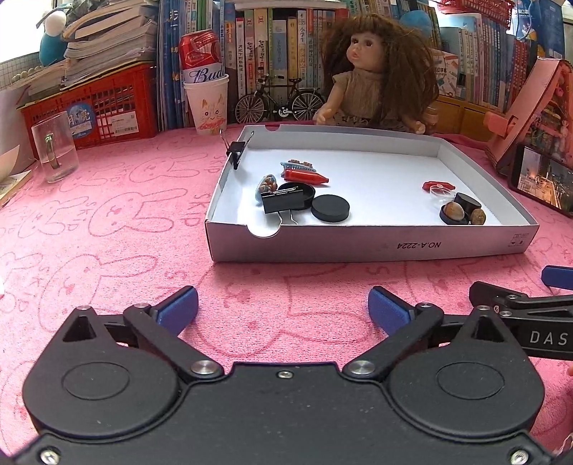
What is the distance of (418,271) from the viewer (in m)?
0.179

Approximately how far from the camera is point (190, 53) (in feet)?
1.091

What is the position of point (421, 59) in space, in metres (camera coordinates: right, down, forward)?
(0.206, -0.250, 0.306)

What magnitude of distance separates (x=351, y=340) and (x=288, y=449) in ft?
0.364

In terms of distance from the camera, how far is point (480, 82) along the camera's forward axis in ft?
1.387

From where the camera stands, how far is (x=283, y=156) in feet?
1.099

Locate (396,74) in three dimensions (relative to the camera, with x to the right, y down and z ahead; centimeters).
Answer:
(16.7, -22.6, 32.9)

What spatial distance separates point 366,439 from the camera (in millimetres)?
37

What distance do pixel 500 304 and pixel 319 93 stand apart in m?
0.466

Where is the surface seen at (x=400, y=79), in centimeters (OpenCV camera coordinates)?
(17.4, -22.0, 33.2)

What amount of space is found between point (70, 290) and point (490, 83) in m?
0.816

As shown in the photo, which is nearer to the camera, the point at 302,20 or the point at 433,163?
the point at 433,163

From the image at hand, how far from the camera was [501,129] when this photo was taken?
331 millimetres

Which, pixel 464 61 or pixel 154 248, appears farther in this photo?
pixel 464 61

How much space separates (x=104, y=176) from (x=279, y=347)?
1.098 ft

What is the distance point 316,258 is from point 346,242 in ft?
0.077

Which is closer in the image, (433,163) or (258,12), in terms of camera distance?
(433,163)

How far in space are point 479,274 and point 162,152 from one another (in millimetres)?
433

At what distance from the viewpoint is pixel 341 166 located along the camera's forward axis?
1.037 feet

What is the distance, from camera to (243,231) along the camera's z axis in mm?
166

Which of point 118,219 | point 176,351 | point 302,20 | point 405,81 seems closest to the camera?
point 176,351

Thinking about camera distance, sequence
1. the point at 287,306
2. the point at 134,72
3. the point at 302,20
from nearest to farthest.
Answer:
the point at 287,306 → the point at 134,72 → the point at 302,20

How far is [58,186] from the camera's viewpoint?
0.298 metres
